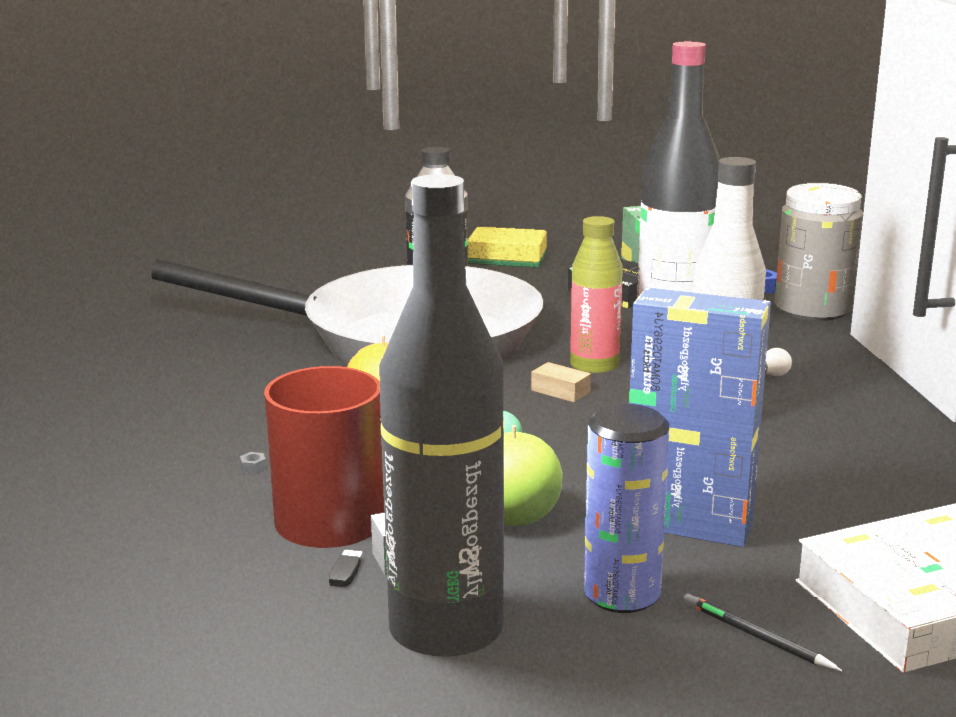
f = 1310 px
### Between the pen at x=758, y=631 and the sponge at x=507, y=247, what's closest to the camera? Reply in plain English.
Looking at the pen at x=758, y=631 and the sponge at x=507, y=247, what sits nearer the lens is the pen.

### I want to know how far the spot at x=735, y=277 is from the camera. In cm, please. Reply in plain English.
From the lens, the spot at x=735, y=277 is about 109.2 cm away.

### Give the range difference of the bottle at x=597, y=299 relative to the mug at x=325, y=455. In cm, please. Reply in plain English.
The depth gap between the mug at x=325, y=455 and the farther bottle at x=597, y=299 is 30.1 cm.

